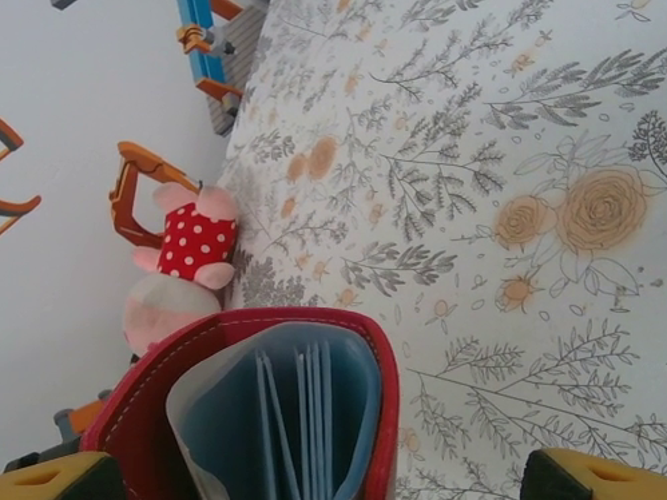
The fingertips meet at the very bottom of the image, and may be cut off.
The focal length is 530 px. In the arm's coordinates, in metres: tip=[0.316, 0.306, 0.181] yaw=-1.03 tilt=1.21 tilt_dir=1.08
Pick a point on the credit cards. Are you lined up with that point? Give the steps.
Credit cards: pixel (313, 460)
Where the gripper would land if it went straight down: (356, 480)
Error right in the image ≈ -0.009 m
Error up in the image ≈ 0.004 m
Image right, in the arm's axes = (cos(yaw), sin(yaw)) = (cos(-1.03), sin(-1.03)) = (0.515, -0.857)
Image up, in the arm's axes = (-sin(yaw), cos(yaw)) = (0.857, 0.515)
Move = error right × image right + error up × image up = -0.009 × (0.515, -0.857) + 0.004 × (0.857, 0.515) = (-0.001, 0.010) m
Goal = tip + move = (0.316, 0.306) + (-0.001, 0.010) = (0.315, 0.316) m
Length of the move = √((-0.001)² + 0.010²) = 0.010 m
Lined up (within 0.02 m)? 0.010 < 0.02, so yes
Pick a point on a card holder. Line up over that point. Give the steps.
Card holder: pixel (251, 366)
Where the gripper would land if it went straight down: (356, 480)
Error right in the image ≈ -0.021 m
Error up in the image ≈ 0.025 m
Image right, in the arm's axes = (cos(yaw), sin(yaw)) = (cos(-1.03), sin(-1.03)) = (0.515, -0.857)
Image up, in the arm's axes = (-sin(yaw), cos(yaw)) = (0.857, 0.515)
Move = error right × image right + error up × image up = -0.021 × (0.515, -0.857) + 0.025 × (0.857, 0.515) = (0.011, 0.031) m
Goal = tip + move = (0.316, 0.306) + (0.011, 0.031) = (0.327, 0.337) m
Length of the move = √(0.011² + 0.031²) = 0.033 m
Lined up before moving (within 0.02 m)? 0.033 ≥ 0.02, so no
